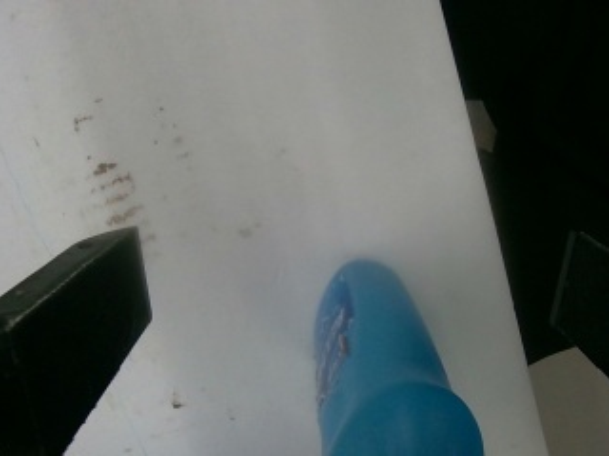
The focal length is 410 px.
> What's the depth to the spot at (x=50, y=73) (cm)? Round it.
It's roughly 26 cm from the lens.
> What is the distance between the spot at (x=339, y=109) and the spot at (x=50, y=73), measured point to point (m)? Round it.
Best guess: 0.19 m.
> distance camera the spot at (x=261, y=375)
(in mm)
301 mm.
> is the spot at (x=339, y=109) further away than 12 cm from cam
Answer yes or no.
Yes.
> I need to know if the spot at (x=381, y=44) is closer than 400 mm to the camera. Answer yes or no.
Yes.
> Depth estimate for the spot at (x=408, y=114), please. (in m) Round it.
About 0.26 m from the camera.
